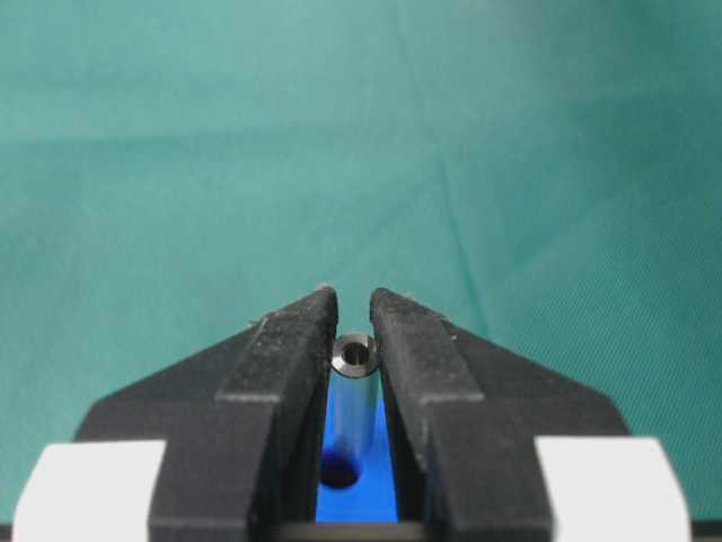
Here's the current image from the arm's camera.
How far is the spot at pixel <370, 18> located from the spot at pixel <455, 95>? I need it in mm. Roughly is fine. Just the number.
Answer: 67
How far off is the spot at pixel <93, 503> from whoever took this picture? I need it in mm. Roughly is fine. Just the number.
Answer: 67
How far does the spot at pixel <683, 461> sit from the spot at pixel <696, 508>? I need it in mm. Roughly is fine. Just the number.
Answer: 17
